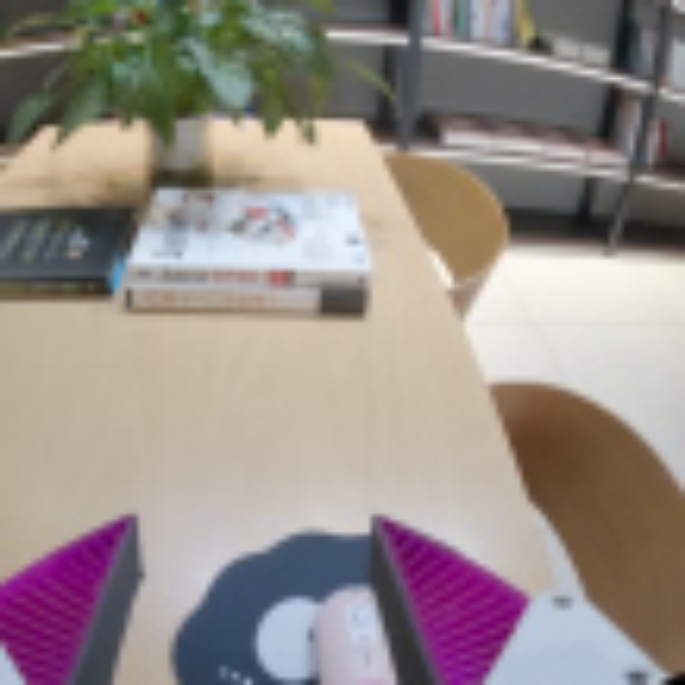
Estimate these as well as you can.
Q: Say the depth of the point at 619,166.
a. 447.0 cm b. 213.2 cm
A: b
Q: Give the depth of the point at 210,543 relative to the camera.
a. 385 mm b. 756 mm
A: a
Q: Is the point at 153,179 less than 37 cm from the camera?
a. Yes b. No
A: b
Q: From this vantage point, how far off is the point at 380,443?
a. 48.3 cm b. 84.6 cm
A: a
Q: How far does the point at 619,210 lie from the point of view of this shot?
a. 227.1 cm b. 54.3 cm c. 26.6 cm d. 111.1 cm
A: a
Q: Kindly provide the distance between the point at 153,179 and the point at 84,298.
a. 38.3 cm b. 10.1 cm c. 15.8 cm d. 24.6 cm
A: d
